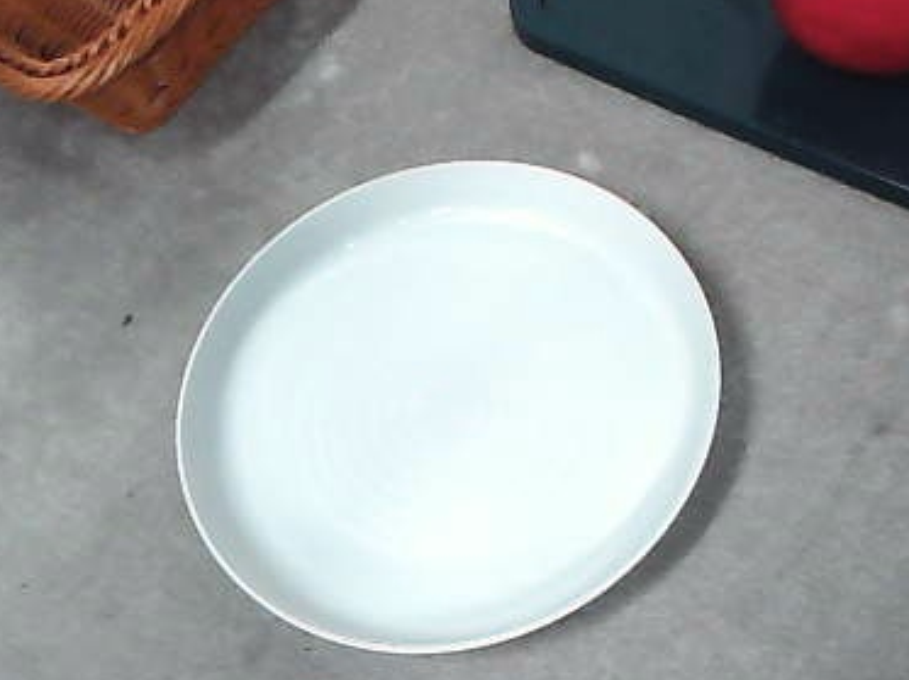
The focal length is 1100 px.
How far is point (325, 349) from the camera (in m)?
0.403
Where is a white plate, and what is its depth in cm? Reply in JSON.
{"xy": [452, 393], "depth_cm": 38.3}
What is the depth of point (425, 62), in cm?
45.3
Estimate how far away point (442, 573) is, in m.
0.357
